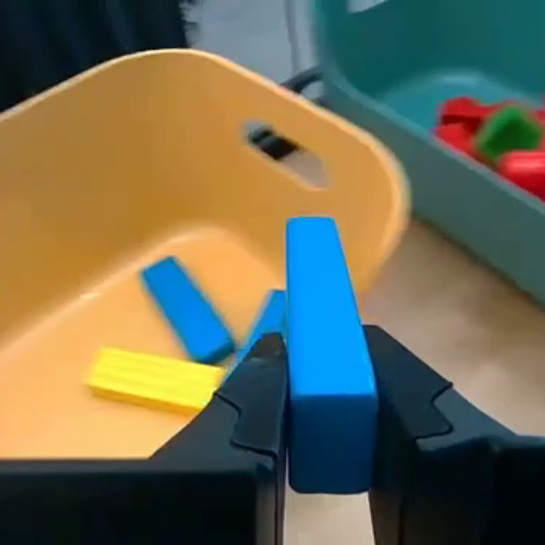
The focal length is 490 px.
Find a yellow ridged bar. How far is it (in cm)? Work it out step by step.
Position in the image: (155, 377)
Edges: (149, 407), (158, 356)
Size in pixels = sqrt((158 - 149)^2 + (407 - 356)^2) = 52 px
Actual size ≈ 2.7 cm
Depth = focal length * actual size / size in pixels = 490 * 2.7 / 52 = 25.4 cm
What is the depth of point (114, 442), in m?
0.252
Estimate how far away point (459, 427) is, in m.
0.063
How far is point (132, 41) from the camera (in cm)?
138.5
